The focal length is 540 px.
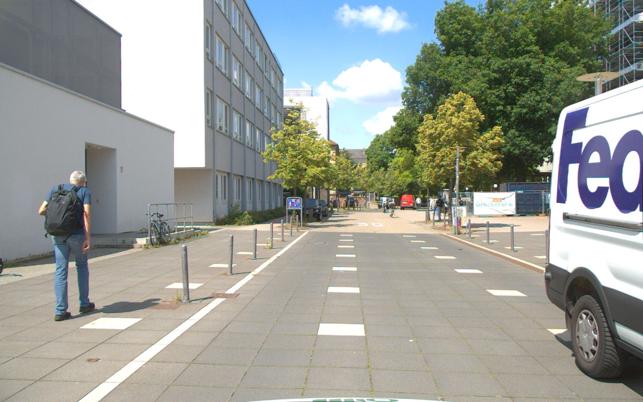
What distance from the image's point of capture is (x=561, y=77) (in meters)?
46.0

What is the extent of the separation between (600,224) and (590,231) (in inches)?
10.7

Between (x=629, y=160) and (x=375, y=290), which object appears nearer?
(x=629, y=160)

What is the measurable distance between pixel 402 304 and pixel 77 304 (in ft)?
14.8

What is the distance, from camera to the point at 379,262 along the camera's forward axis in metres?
13.9

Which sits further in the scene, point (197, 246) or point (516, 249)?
point (197, 246)

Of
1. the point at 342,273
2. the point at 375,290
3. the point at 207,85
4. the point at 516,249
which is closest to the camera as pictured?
the point at 375,290

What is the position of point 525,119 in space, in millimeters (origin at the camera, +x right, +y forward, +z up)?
(17444, 47409, 6518)

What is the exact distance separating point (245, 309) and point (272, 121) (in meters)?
50.4

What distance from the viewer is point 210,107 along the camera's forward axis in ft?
102

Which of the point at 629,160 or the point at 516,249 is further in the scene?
the point at 516,249

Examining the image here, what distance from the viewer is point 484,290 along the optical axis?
9559 mm

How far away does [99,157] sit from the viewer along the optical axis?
18.9 meters

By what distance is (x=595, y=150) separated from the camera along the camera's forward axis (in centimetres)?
492

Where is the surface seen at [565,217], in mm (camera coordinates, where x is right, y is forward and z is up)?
(2450, 5543, -193)

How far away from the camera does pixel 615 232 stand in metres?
4.49

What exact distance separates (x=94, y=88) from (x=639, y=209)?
20.2 m

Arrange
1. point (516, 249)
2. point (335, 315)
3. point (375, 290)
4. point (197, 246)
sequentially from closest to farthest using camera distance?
point (335, 315), point (375, 290), point (516, 249), point (197, 246)

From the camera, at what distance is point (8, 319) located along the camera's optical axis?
693 cm

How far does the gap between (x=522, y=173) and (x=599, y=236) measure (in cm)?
5346

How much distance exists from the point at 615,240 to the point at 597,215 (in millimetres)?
402

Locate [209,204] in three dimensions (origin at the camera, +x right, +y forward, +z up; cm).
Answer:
(-678, 3118, -37)

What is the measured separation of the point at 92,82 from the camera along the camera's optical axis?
2034cm
